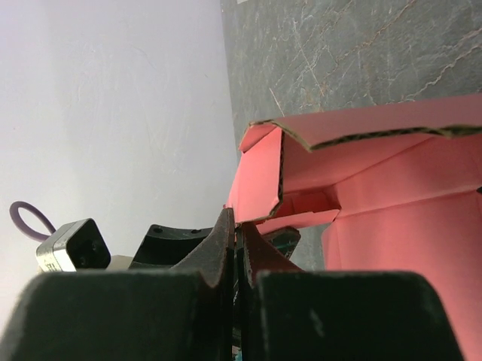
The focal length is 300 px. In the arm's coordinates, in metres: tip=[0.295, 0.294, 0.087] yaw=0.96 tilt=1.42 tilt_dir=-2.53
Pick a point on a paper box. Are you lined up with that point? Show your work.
Paper box: at (390, 172)
Going straight down, the gripper lands at: (372, 201)
Gap right in the image ≈ 0.005 m
Gap up in the image ≈ 0.021 m
Image right, in the arm's axes = (cos(yaw), sin(yaw)) = (cos(0.96), sin(0.96)) = (0.574, 0.819)
Image up, in the arm's axes = (-sin(yaw), cos(yaw)) = (-0.819, 0.574)
Move = gap right × image right + gap up × image up = 0.005 × (0.574, 0.819) + 0.021 × (-0.819, 0.574) = (-0.014, 0.016) m
New position = tip + move = (0.295, 0.294) + (-0.014, 0.016) = (0.281, 0.310) m
Length of the move = √((-0.014)² + 0.016²) = 0.021 m
Lined up (within 0.02 m)? 0.021 ≥ 0.02, so no
